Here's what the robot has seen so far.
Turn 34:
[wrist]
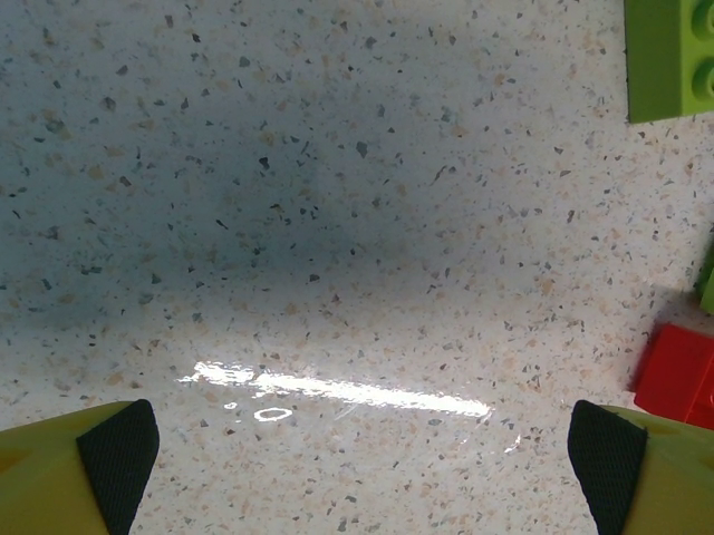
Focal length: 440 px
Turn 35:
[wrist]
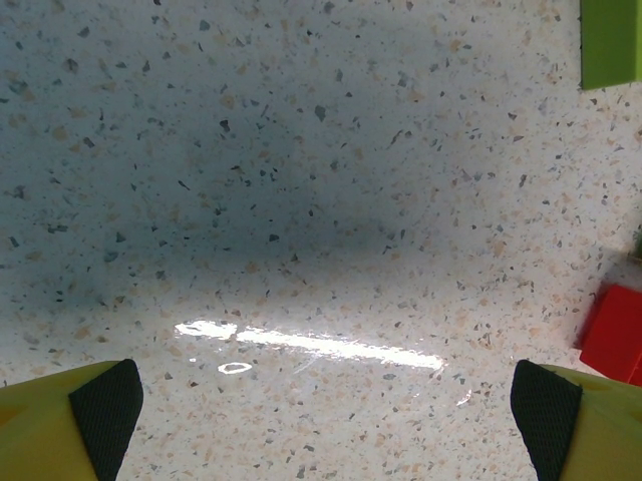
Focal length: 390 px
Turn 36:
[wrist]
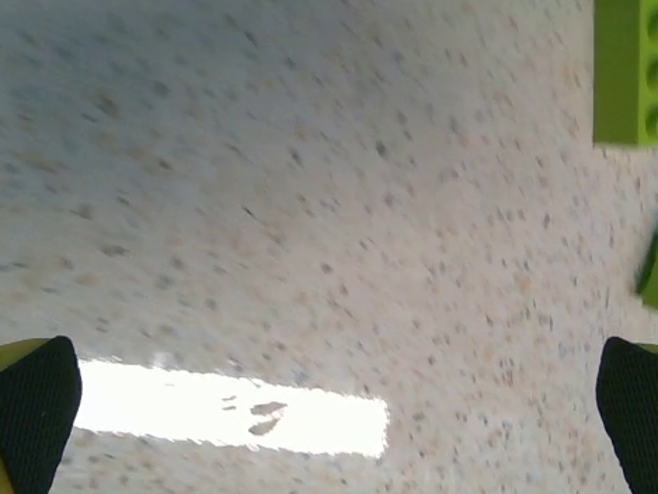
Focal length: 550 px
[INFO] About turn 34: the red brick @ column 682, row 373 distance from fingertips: 12 cm
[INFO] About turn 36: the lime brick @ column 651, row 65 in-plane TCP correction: 10 cm to the right, 2 cm up
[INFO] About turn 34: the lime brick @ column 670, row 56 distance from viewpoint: 12 cm
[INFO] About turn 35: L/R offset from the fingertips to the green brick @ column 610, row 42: 8 cm to the right
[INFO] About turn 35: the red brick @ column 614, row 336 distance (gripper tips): 11 cm
